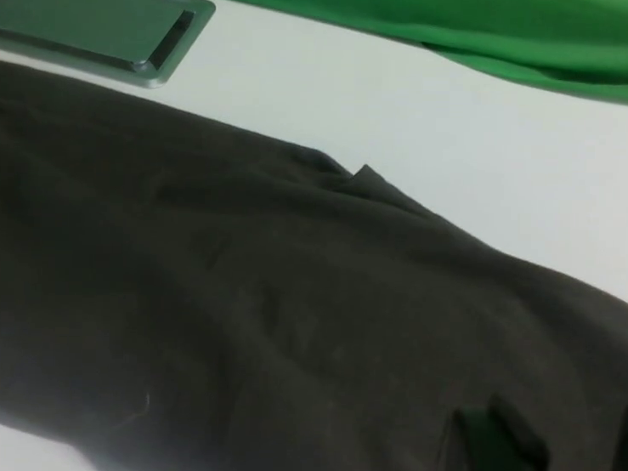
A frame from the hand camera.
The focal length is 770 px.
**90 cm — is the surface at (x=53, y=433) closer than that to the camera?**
yes

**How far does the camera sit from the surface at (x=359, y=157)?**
52.1 cm

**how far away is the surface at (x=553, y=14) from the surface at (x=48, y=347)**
41.4 cm

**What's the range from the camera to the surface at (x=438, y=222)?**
48.5 cm

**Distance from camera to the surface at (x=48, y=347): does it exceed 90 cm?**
no

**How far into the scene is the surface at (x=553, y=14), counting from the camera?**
56.8 cm

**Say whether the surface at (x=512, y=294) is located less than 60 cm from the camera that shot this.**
yes

